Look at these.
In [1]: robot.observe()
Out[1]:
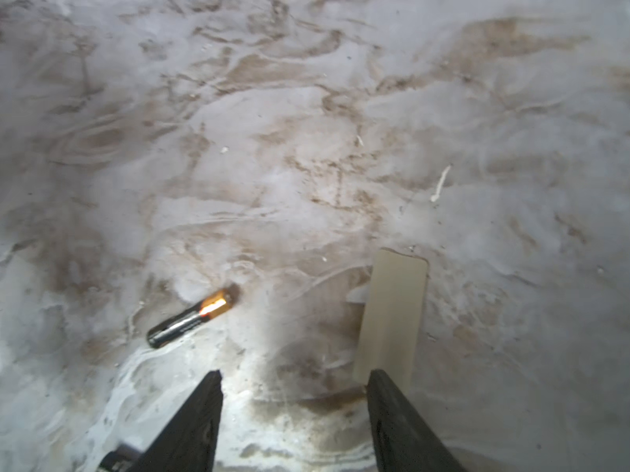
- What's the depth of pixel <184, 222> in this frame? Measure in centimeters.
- 13.7 cm.
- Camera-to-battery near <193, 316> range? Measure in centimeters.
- 12.2 cm.
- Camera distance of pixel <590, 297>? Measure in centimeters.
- 12.5 cm.
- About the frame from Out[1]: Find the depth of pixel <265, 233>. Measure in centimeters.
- 13.4 cm.
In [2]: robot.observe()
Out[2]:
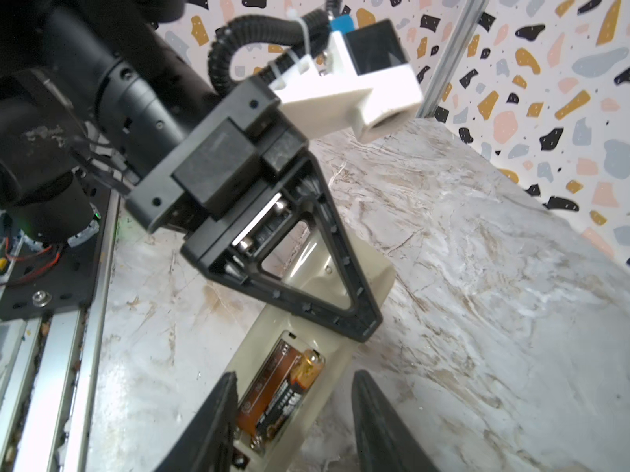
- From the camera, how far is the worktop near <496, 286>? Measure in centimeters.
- 37.2 cm.
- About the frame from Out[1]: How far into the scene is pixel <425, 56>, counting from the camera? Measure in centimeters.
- 13.9 cm.
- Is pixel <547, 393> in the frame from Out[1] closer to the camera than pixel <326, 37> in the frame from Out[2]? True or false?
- True.
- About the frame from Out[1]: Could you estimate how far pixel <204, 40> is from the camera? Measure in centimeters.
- 14.7 cm.
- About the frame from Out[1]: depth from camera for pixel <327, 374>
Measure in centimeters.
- 12.6 cm.
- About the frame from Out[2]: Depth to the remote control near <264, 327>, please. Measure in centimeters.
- 12.7 cm.
